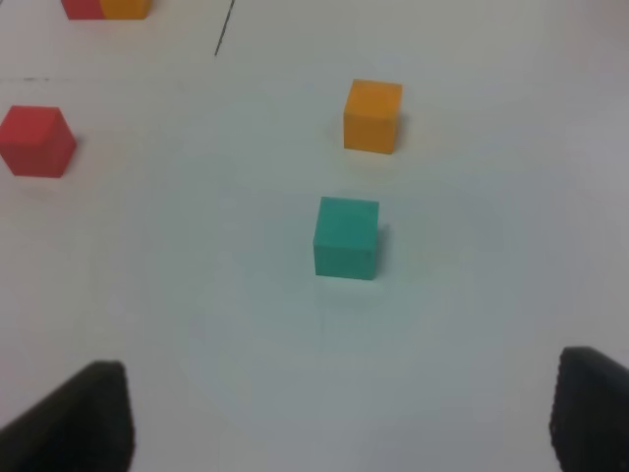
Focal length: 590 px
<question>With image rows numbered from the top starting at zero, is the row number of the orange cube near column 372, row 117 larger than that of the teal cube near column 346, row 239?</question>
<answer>No</answer>
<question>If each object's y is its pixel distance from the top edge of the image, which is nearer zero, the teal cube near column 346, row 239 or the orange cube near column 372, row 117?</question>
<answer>The orange cube</answer>
